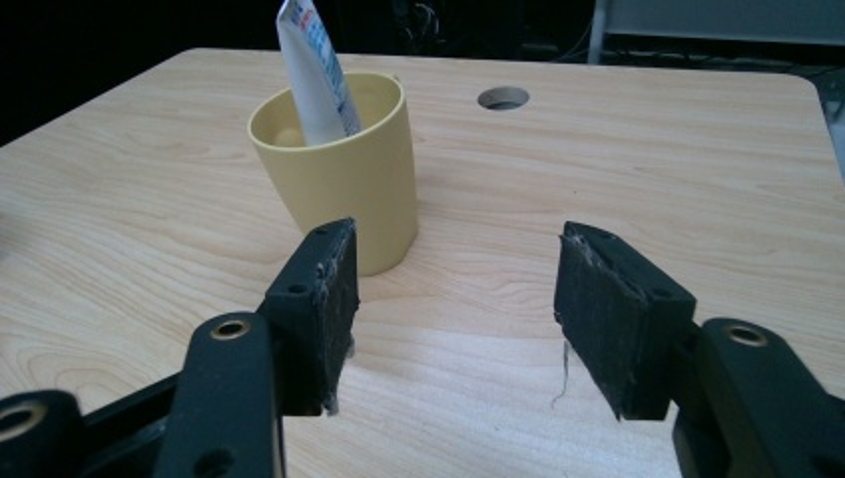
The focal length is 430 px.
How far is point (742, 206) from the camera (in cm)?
27.5
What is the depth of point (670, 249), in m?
0.26
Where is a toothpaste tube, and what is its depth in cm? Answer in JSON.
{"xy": [329, 122], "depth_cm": 20.6}
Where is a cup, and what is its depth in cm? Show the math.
Location: (343, 178)
Endpoints: (282, 195), (413, 159)
Apparent size = sqrt((413 - 282)**2 + (195 - 159)**2) = 136 px
True size ~ 7.4 cm
Distance from the camera = focal length * true size / apparent size = 430 * 7.4 / 136 = 23.4 cm
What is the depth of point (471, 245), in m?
0.28
